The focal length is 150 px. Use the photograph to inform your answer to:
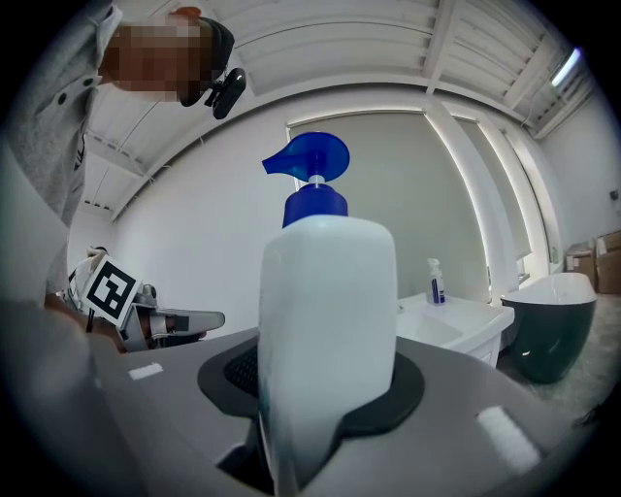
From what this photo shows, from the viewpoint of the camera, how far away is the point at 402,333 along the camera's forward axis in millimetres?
457

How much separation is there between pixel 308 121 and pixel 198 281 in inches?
68.02

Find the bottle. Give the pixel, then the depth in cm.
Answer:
[324,329], 5.0 cm

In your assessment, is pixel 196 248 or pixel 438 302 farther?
pixel 196 248

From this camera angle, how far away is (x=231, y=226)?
0.975 metres

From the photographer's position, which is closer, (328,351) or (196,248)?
(328,351)

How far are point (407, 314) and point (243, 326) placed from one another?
3.222 feet

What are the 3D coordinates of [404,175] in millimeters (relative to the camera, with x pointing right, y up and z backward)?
(723, 589, -946)

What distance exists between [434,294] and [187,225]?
1.831 metres

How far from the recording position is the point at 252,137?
106.0 centimetres

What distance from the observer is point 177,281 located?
1.030 meters

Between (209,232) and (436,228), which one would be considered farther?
(209,232)

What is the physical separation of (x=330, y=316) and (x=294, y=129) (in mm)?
1642

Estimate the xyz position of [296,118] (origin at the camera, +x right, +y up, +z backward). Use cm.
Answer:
(-13.6, 126.4, -111.2)

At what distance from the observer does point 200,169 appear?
1.128 metres

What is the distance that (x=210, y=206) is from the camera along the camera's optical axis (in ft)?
3.406

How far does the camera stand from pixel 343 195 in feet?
3.320

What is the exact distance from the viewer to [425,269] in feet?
2.807
